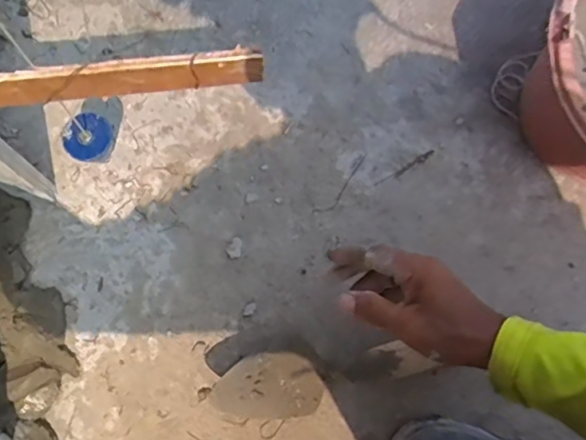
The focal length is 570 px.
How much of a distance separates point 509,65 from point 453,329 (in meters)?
0.357

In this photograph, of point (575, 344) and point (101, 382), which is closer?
point (575, 344)

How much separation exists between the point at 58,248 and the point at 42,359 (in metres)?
0.117

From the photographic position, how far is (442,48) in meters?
0.661

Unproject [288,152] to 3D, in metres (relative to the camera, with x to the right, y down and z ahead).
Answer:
(-0.006, -0.073, 0.629)

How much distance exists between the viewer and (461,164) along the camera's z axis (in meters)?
0.641

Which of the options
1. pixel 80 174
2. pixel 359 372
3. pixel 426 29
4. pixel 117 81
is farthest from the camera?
pixel 426 29

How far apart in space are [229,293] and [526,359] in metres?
0.293

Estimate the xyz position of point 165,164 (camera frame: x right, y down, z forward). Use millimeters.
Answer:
(-141, -61, 616)

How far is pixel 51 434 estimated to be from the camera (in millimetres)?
547

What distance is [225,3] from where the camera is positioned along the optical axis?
662 mm

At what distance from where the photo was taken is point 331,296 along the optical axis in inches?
23.60

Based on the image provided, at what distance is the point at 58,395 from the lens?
21.90 inches

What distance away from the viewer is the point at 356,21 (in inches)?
26.41

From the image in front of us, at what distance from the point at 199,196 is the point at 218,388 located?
205mm

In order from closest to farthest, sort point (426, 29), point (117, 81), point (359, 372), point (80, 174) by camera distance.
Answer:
point (117, 81), point (359, 372), point (80, 174), point (426, 29)

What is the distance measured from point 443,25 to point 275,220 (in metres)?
0.294

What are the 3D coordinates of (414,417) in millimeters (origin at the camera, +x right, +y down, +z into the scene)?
(122, 201, 586)

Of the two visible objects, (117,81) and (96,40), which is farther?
(96,40)

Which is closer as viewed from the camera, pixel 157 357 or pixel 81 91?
pixel 81 91

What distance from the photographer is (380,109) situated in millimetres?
649

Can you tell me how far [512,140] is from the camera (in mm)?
648

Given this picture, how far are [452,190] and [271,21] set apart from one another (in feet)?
0.912
